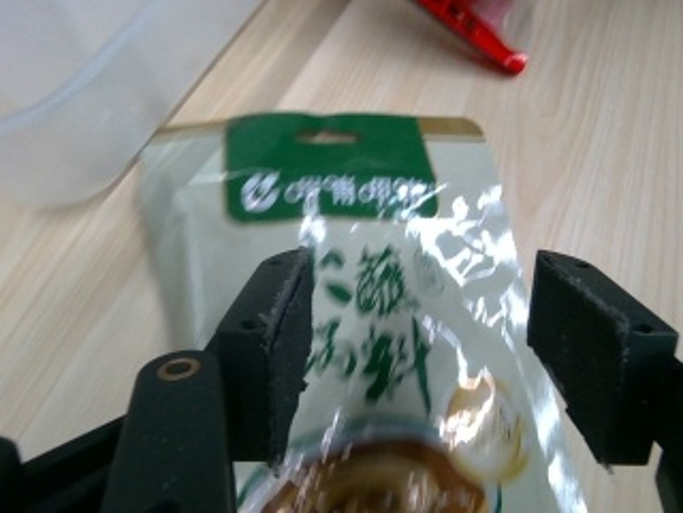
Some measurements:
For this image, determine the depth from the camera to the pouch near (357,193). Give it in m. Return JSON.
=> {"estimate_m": 0.158}
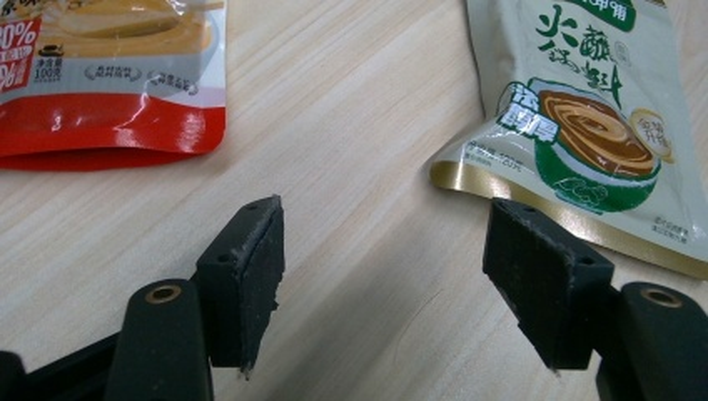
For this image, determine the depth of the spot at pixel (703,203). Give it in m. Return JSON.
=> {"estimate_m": 0.159}
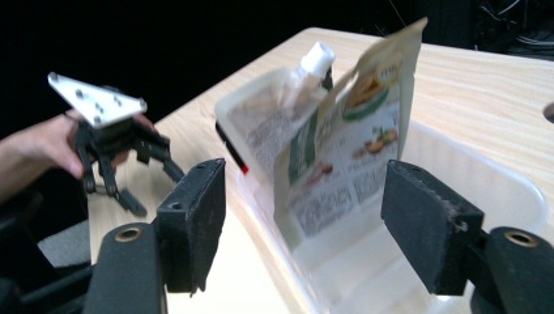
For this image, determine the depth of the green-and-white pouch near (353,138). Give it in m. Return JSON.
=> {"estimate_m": 0.199}
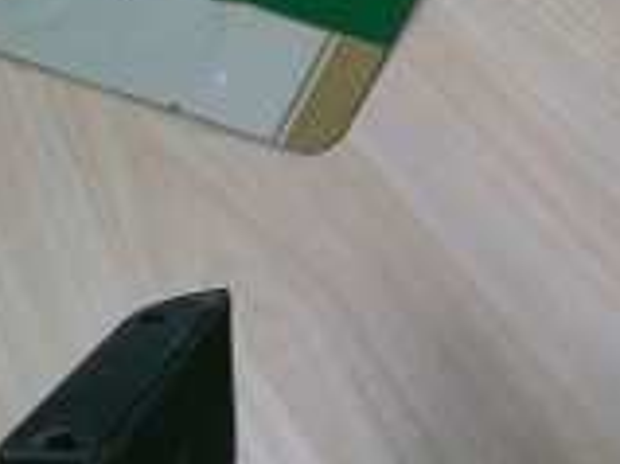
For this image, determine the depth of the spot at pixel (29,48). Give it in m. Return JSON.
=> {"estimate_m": 0.217}
